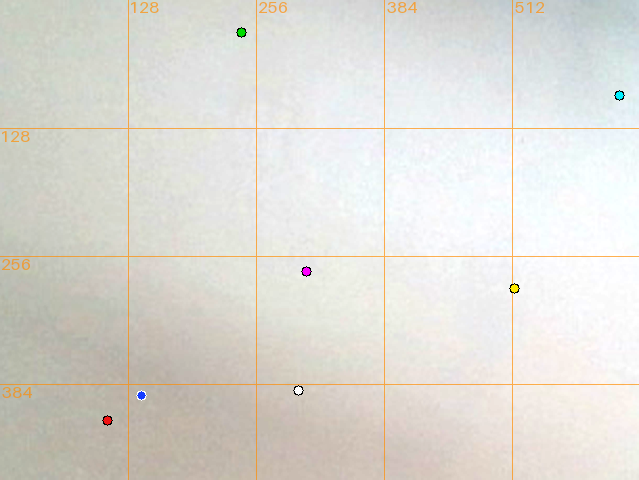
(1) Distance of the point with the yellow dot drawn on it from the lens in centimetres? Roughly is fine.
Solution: 57 cm
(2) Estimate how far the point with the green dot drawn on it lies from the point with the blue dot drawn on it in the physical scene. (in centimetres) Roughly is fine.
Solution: 26 cm
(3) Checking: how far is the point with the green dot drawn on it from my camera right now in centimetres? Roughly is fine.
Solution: 57 cm
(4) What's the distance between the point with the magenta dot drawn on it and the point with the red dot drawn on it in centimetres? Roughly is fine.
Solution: 18 cm
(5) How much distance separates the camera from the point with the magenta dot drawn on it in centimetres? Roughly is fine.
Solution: 57 cm
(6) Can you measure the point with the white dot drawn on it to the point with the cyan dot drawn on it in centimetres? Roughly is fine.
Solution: 30 cm
